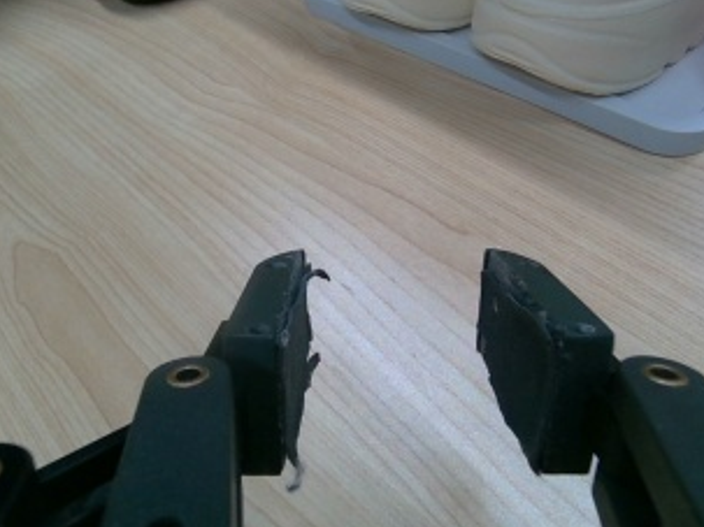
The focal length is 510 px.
Prompt: Of the point at (296, 474) and the point at (198, 340), which one is farther from the camera?
1: the point at (198, 340)
2: the point at (296, 474)
Response: 1

Prompt: How much distance separates the camera from the point at (91, 254)?
1: 4.0 inches
2: 8.4 inches
Response: 2

Prompt: Which of these two is further from the camera: the point at (19, 312), the point at (275, 504)?
1: the point at (19, 312)
2: the point at (275, 504)
Response: 1

Prompt: distance from the point at (296, 474) to the point at (198, 340)?
1: 6.8 inches
2: 4.1 inches
3: 11.4 inches
4: 2.4 inches
Response: 4

Prompt: what's the real distance the point at (91, 254) to the point at (340, 439)
1: 8.3 inches
2: 5.3 inches
Response: 2

Prompt: Need depth of the point at (340, 439) from the camera.
1: 6.2 inches
2: 12.8 inches
3: 26.7 inches
4: 55.5 inches
Response: 1

Prompt: How far is the point at (275, 504) to the point at (19, 312)?
1: 5.2 inches
2: 2.8 inches
Response: 1

Prompt: From the camera, how far is the point at (612, 263)?
1: 3.6 inches
2: 13.8 inches
3: 7.1 inches
Response: 3

